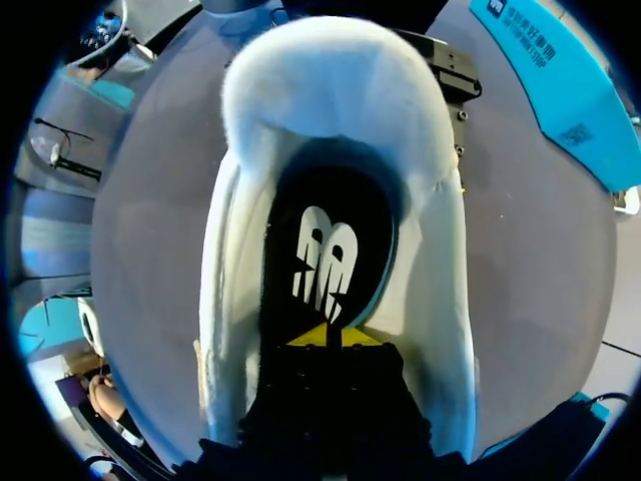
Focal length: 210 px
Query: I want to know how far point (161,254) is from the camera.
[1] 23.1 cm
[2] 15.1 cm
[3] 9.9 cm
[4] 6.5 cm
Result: [2]
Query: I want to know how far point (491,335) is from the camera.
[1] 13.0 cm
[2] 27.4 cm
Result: [1]
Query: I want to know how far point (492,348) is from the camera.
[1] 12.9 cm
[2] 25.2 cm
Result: [1]
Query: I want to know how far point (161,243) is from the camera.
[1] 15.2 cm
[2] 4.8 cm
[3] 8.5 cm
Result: [1]
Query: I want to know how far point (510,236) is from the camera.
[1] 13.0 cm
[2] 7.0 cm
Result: [1]
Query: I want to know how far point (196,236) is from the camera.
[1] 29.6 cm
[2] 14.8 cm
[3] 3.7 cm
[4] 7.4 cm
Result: [2]
